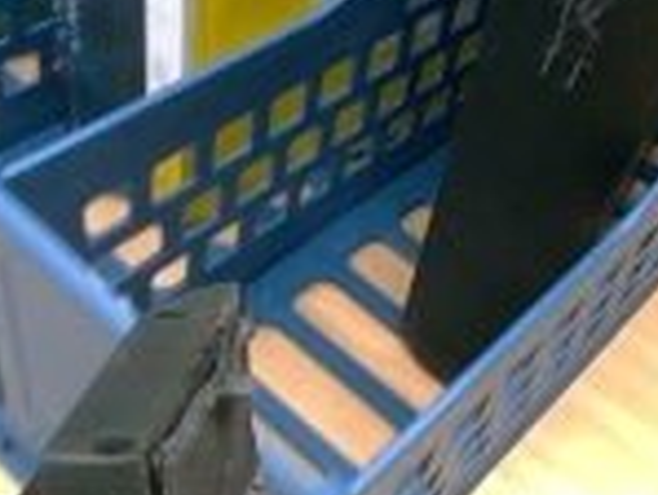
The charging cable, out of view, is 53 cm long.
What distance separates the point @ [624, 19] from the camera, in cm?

I'd say 17.0 centimetres.

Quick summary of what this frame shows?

A wrist-camera view of a worn dark gripper finger at the near end of a blue perforated plastic basket on a light wood surface, with a flat black object standing in the basket.

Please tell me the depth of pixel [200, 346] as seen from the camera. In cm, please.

Estimated at 8.8 centimetres.

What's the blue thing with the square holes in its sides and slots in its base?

It's a plastic storage basket.

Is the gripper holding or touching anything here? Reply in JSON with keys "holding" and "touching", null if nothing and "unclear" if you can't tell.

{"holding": null, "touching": "unclear"}

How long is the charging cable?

53 cm

